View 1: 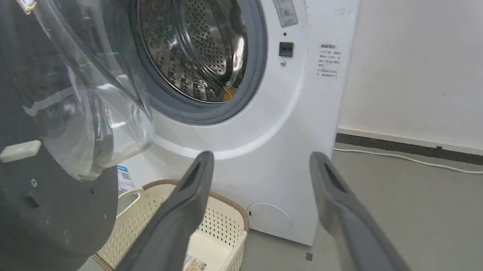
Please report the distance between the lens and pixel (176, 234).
73mm
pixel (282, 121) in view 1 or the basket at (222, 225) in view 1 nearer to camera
pixel (282, 121) in view 1
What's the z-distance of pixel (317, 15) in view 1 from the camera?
325mm
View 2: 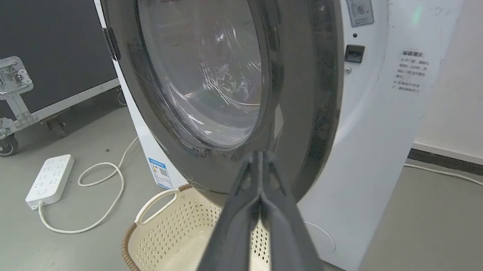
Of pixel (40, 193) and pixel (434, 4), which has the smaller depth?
pixel (434, 4)
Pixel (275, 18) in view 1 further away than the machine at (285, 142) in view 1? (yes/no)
no
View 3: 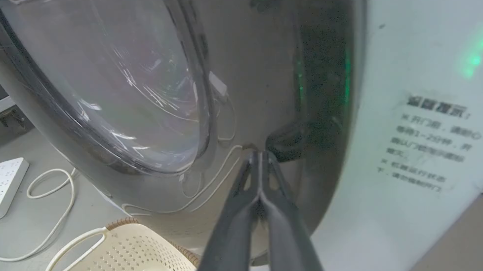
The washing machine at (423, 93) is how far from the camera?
85mm
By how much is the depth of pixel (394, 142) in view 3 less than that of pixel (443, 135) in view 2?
642mm
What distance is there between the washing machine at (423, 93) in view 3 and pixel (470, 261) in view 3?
629mm
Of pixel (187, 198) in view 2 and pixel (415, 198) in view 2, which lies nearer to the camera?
pixel (187, 198) in view 2
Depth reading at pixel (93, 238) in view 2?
661mm
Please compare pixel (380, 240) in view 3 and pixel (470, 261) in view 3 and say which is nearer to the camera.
pixel (380, 240) in view 3
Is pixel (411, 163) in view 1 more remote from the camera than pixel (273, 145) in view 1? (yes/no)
yes
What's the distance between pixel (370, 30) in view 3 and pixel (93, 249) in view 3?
534mm
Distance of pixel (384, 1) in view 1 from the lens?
709mm
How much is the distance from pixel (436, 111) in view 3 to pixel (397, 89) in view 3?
16mm
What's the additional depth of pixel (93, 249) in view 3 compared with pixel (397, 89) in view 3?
348mm
